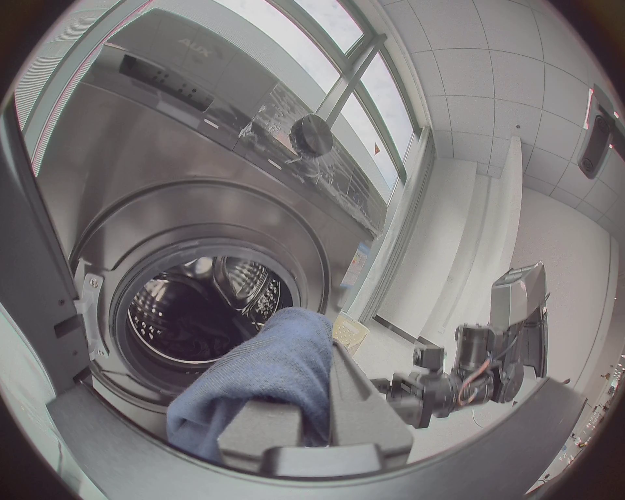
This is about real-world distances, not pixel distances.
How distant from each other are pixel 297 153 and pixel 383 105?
194.3 cm

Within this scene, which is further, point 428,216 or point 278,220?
point 428,216

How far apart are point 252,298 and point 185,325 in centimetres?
27.1

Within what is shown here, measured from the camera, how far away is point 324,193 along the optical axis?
0.258m

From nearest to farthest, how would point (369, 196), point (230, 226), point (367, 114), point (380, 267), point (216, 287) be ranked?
point (230, 226), point (369, 196), point (216, 287), point (367, 114), point (380, 267)

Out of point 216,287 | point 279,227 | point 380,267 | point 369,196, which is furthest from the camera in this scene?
point 380,267

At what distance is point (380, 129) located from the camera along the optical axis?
144.8cm

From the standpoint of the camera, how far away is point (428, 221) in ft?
7.152

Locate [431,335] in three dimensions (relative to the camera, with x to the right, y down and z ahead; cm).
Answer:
(177.1, 128.7, 202.8)

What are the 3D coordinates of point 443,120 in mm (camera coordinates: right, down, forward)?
(1591, -1571, 1399)

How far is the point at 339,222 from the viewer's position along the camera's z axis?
1.012 feet

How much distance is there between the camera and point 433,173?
217.3 centimetres

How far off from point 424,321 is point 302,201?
101.89 inches

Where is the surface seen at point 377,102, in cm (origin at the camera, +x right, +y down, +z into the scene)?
(64.5, -146.5, 127.5)

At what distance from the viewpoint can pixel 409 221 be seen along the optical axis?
80.66 inches

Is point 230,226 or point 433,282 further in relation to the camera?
point 433,282

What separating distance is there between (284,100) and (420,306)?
8.667 ft

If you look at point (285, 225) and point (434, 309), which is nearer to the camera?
point (285, 225)

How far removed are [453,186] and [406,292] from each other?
5.778ft

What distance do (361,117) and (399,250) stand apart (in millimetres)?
1645

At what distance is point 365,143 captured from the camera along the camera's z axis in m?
1.434

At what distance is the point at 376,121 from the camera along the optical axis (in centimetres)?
136.2

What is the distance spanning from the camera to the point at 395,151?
1.726 metres
